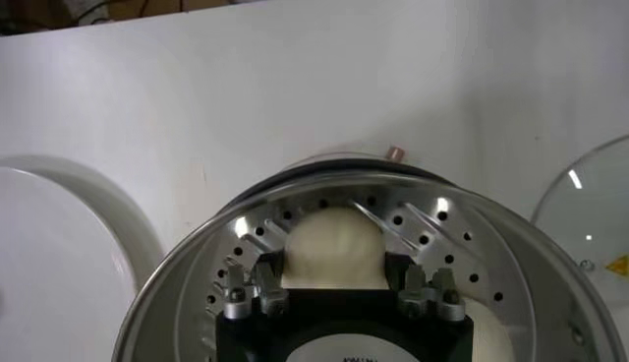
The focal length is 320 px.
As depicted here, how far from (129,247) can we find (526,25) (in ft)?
1.762

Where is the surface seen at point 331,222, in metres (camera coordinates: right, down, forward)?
(0.010, 0.029, 0.236)

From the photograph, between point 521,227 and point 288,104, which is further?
point 288,104

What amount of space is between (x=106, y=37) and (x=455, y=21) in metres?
0.397

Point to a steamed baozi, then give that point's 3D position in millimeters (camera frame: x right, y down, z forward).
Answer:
[332,248], at (10, 47, 230)

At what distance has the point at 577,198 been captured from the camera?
0.378 m

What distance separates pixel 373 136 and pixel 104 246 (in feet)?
1.143

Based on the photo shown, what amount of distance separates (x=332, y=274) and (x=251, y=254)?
0.216 ft

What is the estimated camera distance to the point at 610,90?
0.364 meters

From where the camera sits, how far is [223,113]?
0.376 m

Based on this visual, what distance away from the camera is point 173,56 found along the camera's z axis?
1.209 feet

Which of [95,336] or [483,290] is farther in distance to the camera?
[95,336]

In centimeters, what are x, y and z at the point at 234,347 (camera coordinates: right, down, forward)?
(-3.5, 6.9, 13.4)

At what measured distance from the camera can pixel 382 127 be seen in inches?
14.76

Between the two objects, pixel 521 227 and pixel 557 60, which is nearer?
pixel 521 227

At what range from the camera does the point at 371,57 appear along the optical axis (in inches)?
14.34

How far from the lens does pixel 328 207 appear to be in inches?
9.45

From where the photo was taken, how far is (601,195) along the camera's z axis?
1.239 feet
